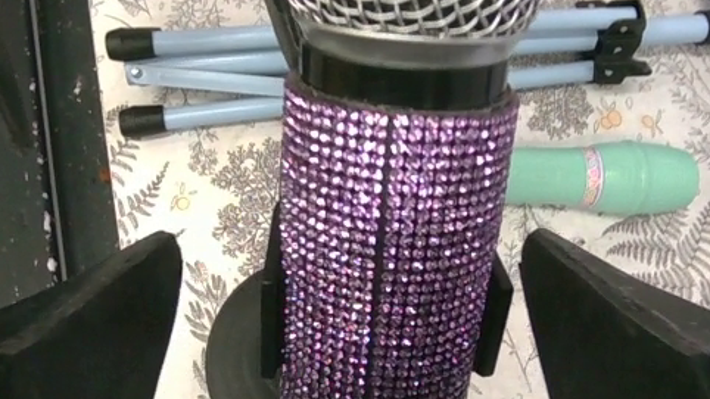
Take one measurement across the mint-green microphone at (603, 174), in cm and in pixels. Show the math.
True size ≈ 4.1 cm
Opposite edges: (603, 143), (603, 212)
Apparent size = 212 - 143 = 69 px
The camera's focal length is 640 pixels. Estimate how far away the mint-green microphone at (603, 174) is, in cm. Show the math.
Distance from the camera = focal length * true size / apparent size = 640 * 4.1 / 69 = 38.0 cm
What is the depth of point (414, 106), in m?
0.094
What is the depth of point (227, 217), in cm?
37.4
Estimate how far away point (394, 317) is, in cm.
10.5
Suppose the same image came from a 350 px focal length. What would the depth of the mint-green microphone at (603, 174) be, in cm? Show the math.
Distance from the camera = focal length * true size / apparent size = 350 * 4.1 / 69 = 20.8 cm
